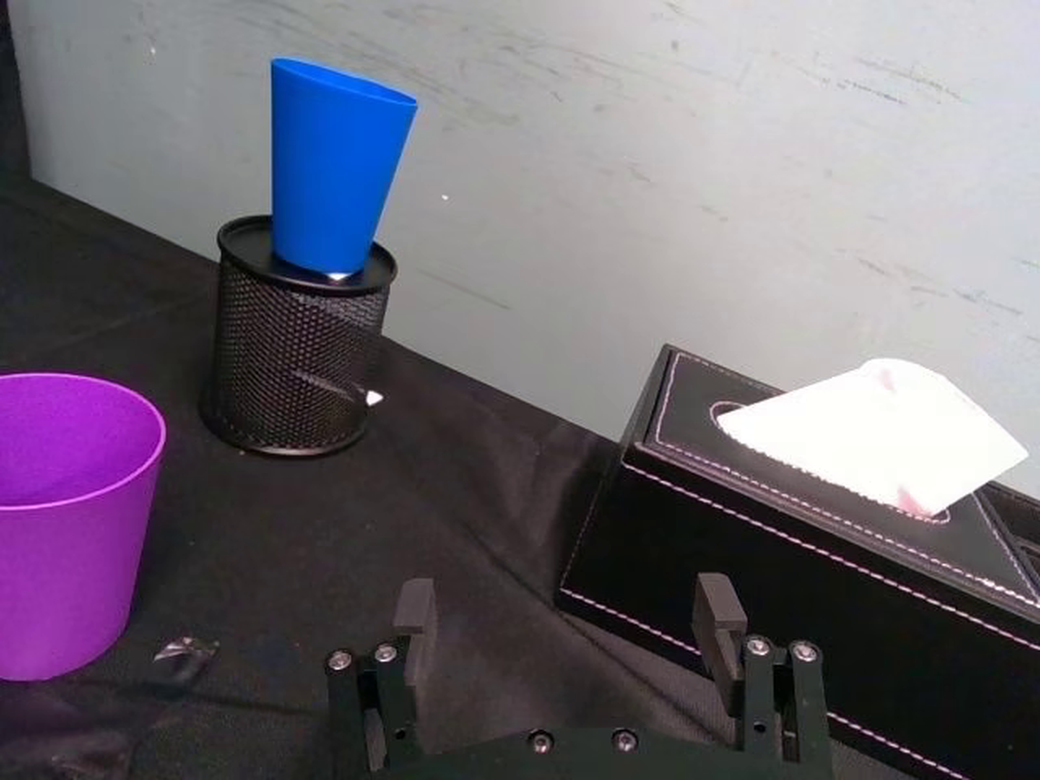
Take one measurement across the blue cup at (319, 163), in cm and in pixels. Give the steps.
Physical size ≈ 9.4 cm
Endpoints: (290, 261), (347, 75)
Size in the image = √((347 - 290)² + (261 - 75)²) = 195 px
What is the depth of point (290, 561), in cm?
26.9
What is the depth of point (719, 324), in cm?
64.6
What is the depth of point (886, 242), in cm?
56.8
